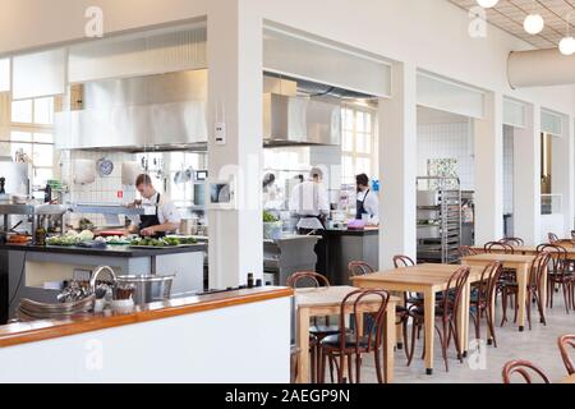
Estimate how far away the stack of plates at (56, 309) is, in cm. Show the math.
Edges: (17, 310), (93, 306)
Real size ≈ 31.7 cm
Apparent size = √((93 - 17)² + (310 - 306)²) = 76 px
Focal length ≈ 740 px
Depth = focal length · real size / apparent size = 740 · 31.7 / 76 = 308.7 cm
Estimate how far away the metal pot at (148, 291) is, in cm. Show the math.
Edges: (116, 280), (173, 280)
Real size ≈ 28.2 cm
Apparent size = 173 - 116 = 57 px
Depth = focal length · real size / apparent size = 740 · 28.2 / 57 = 366.1 cm
